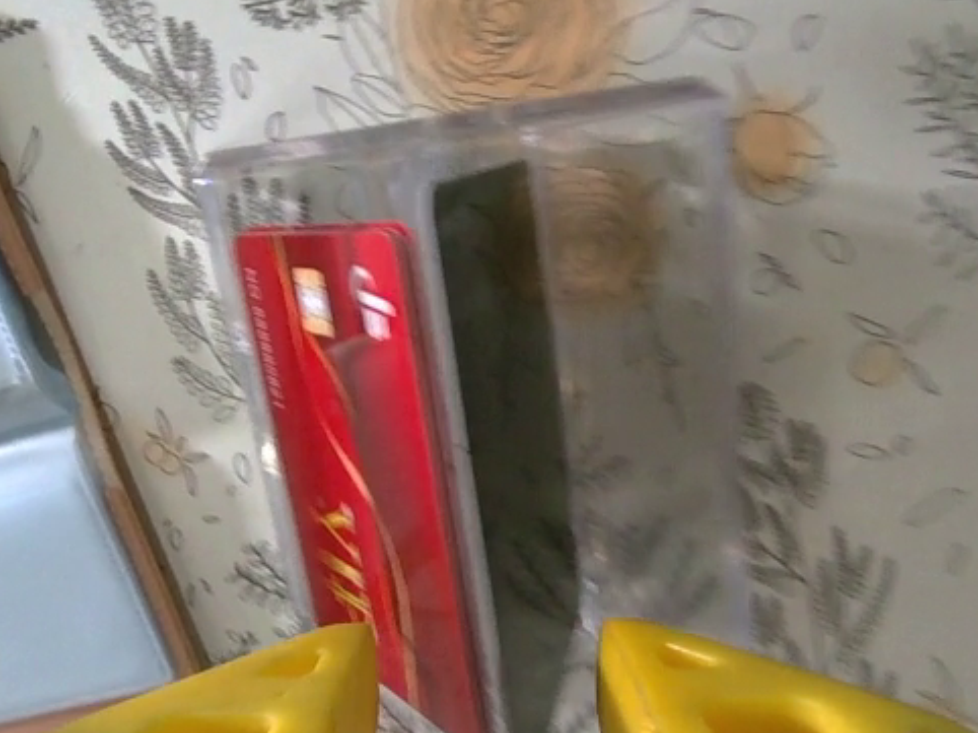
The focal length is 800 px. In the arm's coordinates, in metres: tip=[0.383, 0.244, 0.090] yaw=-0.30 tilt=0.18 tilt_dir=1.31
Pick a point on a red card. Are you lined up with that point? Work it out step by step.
Red card: at (356, 459)
Where the gripper would land: (487, 559)
Gap right in the picture: about -0.022 m
Gap up in the picture: about 0.009 m
Picture right, in the arm's axes = (cos(yaw), sin(yaw)) = (cos(-0.30), sin(-0.30)) = (0.955, -0.296)
Picture up, in the arm's axes = (-sin(yaw), cos(yaw)) = (0.296, 0.955)
Move = gap right * picture right + gap up * picture up = -0.022 * (0.955, -0.296) + 0.009 * (0.296, 0.955) = (-0.018, 0.015) m
Target = tip + move = (0.383, 0.244) + (-0.018, 0.015) = (0.365, 0.259) m
Length of the move = sqrt((-0.018)^2 + 0.015^2) = 0.023 m
Lined up (within 0.02 m)? 0.023 >= 0.02, so no
